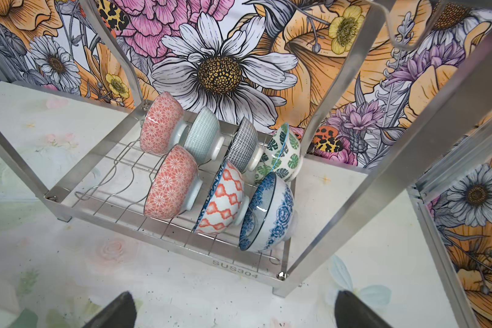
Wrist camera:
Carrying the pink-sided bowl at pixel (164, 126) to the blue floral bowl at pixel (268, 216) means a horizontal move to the right in the frame.
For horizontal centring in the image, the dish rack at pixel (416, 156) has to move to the left.
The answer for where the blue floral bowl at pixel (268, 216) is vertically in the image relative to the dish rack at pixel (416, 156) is down.
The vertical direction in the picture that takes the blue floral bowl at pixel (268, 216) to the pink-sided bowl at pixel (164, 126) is up.
